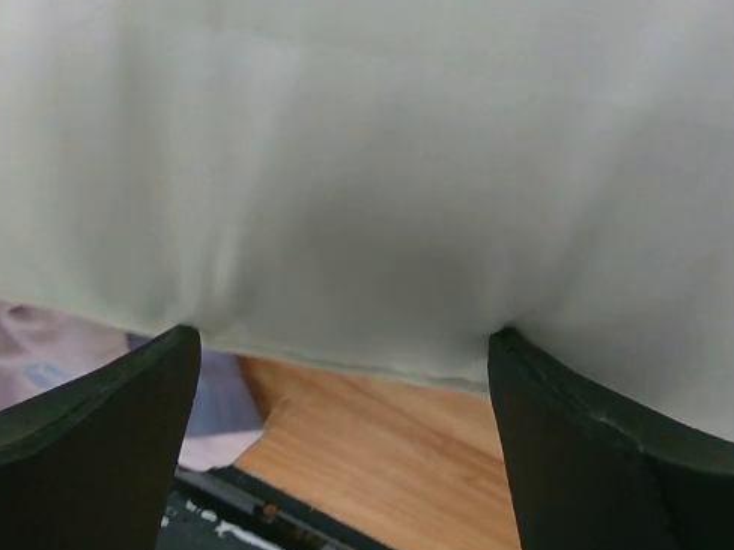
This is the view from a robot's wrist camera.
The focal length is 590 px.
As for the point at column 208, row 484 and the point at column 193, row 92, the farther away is the point at column 208, row 484.
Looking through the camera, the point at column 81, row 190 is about 15.7 centimetres away.
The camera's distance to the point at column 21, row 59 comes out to 14.4 centimetres.
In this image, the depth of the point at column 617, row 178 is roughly 12.9 centimetres.
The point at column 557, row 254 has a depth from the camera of 13.9 centimetres.
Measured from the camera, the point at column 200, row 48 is 13.6 centimetres away.
